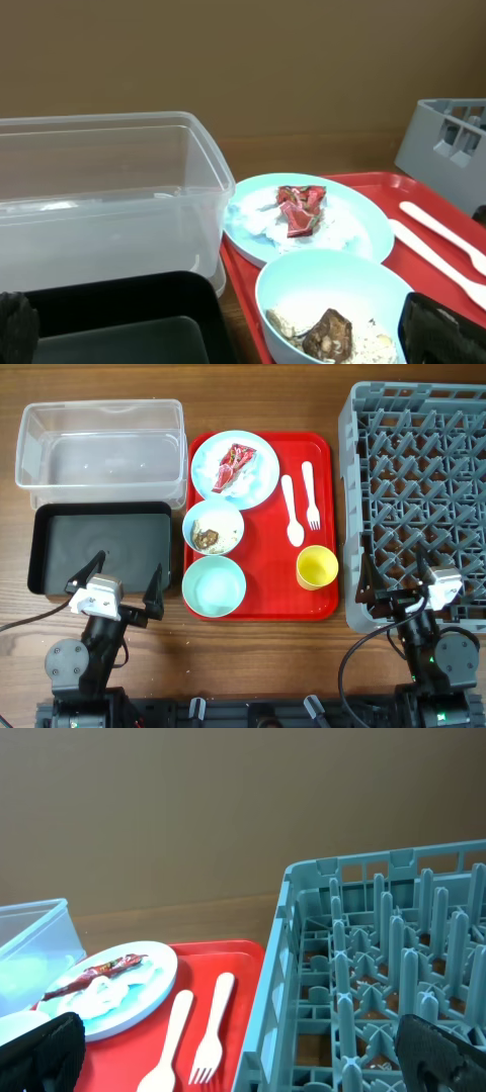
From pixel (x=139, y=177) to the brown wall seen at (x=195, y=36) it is 0.24 m.
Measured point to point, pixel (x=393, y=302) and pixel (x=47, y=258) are 0.26 m apart.
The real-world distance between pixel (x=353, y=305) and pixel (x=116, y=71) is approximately 0.44 m.
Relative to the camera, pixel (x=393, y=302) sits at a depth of 0.29 m.
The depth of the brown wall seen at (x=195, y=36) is 0.55 m.
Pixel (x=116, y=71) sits 0.53 m from the camera.
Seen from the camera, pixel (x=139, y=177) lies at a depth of 0.45 m.
